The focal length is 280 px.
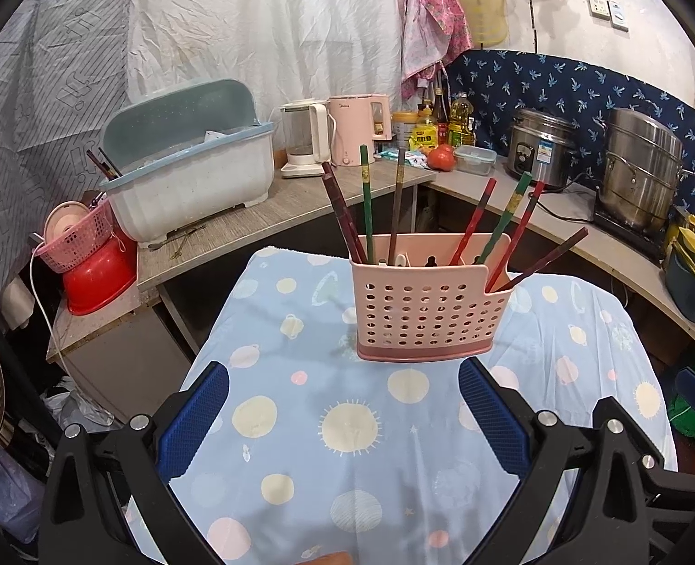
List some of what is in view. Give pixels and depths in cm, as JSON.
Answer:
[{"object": "lidded dish rack", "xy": [190, 182], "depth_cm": 47.8}]

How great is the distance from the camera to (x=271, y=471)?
23.6cm

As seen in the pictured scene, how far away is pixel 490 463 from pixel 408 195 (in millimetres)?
758

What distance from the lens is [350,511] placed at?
203 millimetres

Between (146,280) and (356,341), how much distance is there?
15.09 inches

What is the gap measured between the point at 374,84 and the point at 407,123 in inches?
8.67

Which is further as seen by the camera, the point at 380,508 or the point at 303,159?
the point at 303,159

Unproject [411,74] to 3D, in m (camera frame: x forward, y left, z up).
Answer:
(0.951, -0.281, 0.888)

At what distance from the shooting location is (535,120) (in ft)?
2.12

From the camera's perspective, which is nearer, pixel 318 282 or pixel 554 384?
pixel 554 384

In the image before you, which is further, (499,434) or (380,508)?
(380,508)

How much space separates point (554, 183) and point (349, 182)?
2.316ft

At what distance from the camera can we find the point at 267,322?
1.312 ft

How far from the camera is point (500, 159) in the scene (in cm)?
104.1

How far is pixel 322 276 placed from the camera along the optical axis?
1.547ft

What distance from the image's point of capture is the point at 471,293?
10.82 inches

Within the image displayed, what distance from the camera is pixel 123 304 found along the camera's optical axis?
48.2cm

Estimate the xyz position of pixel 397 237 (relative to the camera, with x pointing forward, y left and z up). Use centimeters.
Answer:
(31.1, -5.6, 5.0)
